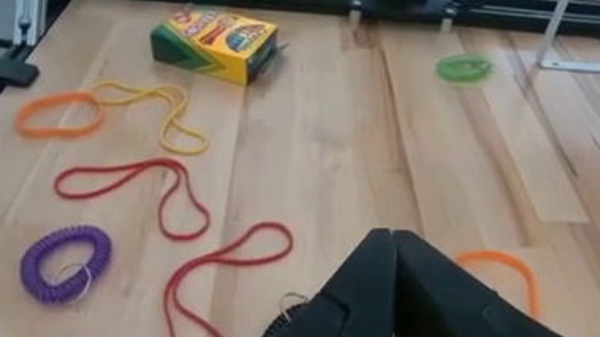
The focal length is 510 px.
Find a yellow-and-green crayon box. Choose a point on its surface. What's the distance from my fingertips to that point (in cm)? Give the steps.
Where the fingertips would meet: pixel (400, 249), depth ≈ 10.9 cm
Yellow-and-green crayon box: pixel (216, 41), depth ≈ 46.7 cm
Ahead = object depth - fingertip depth = 46.7 - 10.9 = 35.8 cm
Right of the fingertips ≈ -13.3 cm
Down from the fingertips ≈ -12.9 cm
Distance = √(ahead² + right² + down²) = √(35.8² + (-13.3)² + (-12.9)²) = 40.3 cm
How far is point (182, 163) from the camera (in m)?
0.384
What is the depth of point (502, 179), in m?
0.416
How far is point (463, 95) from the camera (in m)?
0.502
